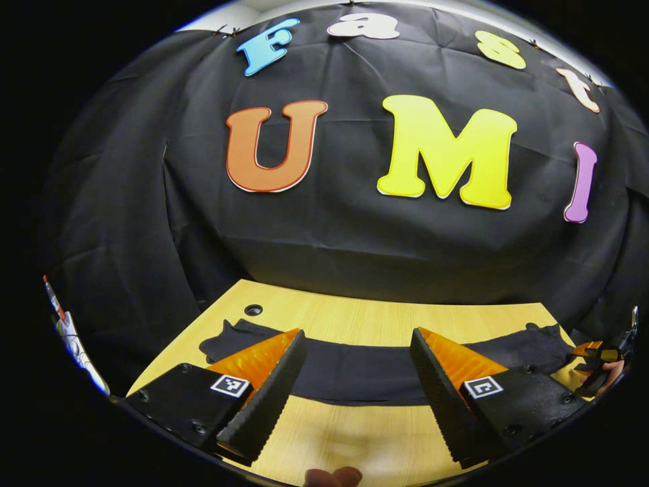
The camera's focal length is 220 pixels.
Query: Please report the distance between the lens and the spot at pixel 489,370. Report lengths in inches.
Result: It's about 2.5 inches away.
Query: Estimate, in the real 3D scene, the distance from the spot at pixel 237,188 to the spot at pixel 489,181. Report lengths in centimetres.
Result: I'd say 67.9 centimetres.
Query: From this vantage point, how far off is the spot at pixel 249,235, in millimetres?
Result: 624 millimetres from the camera.
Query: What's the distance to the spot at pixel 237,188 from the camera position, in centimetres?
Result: I'd estimate 58.3 centimetres.
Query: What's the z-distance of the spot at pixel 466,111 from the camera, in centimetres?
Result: Around 35.5 centimetres.
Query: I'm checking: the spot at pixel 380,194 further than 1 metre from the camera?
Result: nope
